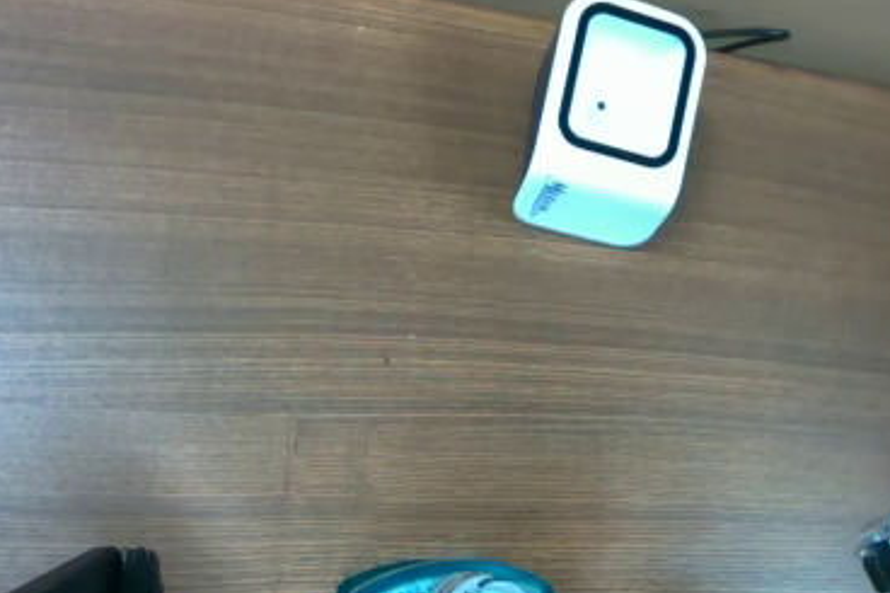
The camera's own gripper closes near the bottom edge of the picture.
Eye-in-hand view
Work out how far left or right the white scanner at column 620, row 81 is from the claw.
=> right: 4.9 centimeters
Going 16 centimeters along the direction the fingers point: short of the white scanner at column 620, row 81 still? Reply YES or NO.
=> YES
